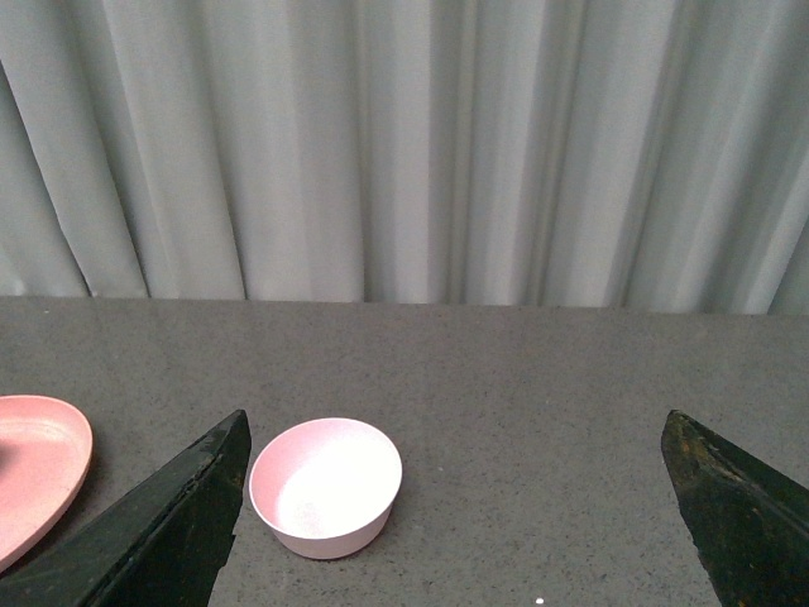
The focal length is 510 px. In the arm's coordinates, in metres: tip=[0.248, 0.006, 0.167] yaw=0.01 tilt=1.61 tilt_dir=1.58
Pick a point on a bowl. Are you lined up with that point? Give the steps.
Bowl: pixel (326, 486)
Spot straight below the gripper: below the picture
Error right in the picture ~ -0.085 m
Error up in the picture ~ 0.244 m
Picture right, in the arm's axes = (cos(yaw), sin(yaw)) = (cos(0.01), sin(0.01)) = (1.000, 0.010)
Picture up, in the arm's axes = (-sin(yaw), cos(yaw)) = (-0.010, 1.000)
Move = error right * picture right + error up * picture up = -0.085 * (1.000, 0.010) + 0.244 * (-0.010, 1.000) = (-0.087, 0.243) m
Target = tip + move = (0.248, 0.006) + (-0.087, 0.243) = (0.161, 0.249) m
Distance to move = sqrt((-0.087)**2 + 0.243**2) = 0.258 m
Lined up (within 0.02 m)? 0.258 >= 0.02, so no
